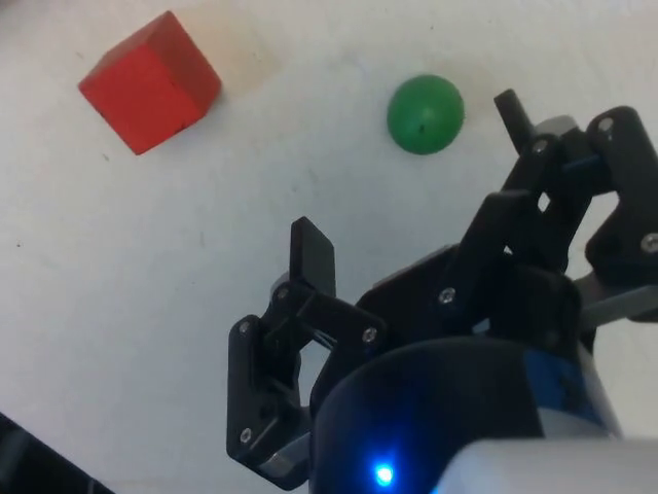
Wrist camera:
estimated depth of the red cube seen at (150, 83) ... 32.8 cm
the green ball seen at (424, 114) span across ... 4.3 cm
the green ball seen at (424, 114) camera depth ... 34.1 cm
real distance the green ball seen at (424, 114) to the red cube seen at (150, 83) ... 14.6 cm
